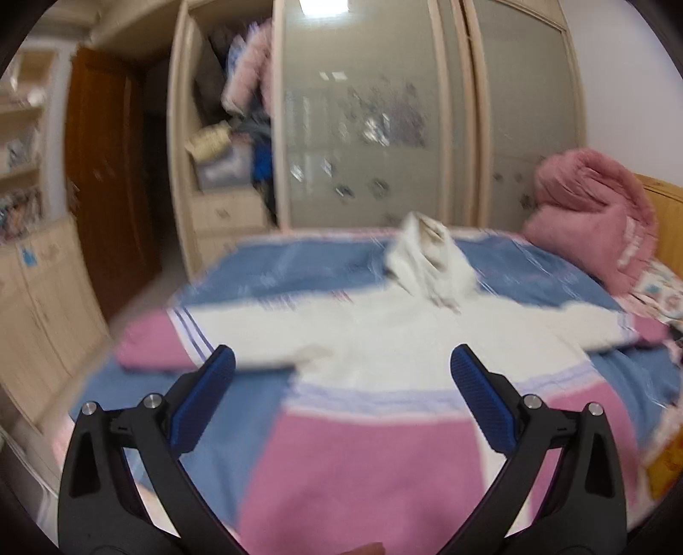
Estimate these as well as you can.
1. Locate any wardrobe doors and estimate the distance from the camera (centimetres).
(363, 128), 106 cm
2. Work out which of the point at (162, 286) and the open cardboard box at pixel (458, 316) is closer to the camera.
Not in this picture
